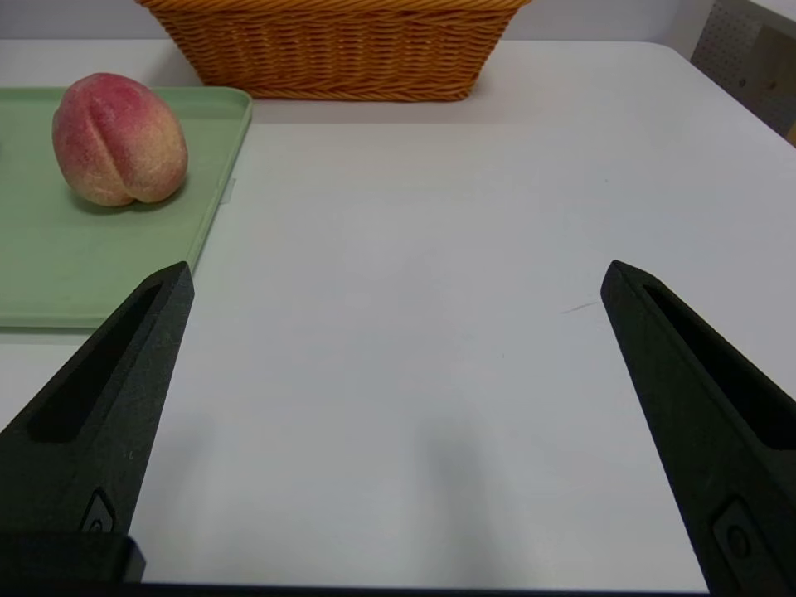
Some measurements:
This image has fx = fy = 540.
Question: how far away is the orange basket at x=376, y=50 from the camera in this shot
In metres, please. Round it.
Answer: approximately 0.41 metres

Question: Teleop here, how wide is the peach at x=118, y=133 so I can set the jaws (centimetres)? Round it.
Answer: approximately 7 centimetres

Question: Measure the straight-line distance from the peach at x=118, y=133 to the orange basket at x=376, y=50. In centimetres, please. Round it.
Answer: approximately 22 centimetres

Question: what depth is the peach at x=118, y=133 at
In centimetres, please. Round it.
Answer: approximately 29 centimetres

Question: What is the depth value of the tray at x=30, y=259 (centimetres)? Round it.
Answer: approximately 29 centimetres

